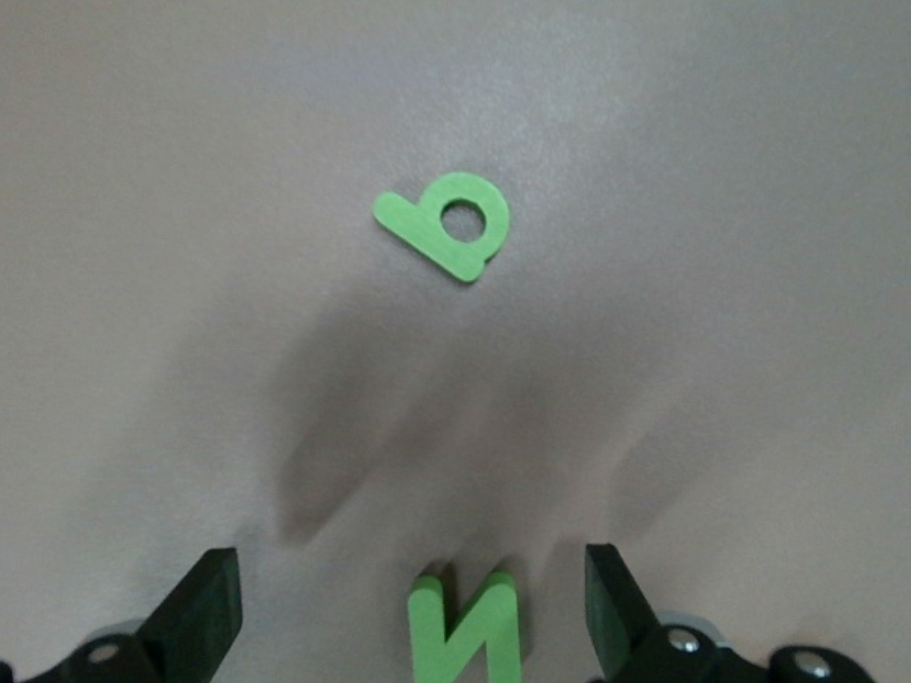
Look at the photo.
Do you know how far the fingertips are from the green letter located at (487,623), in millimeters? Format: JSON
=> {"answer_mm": 28}
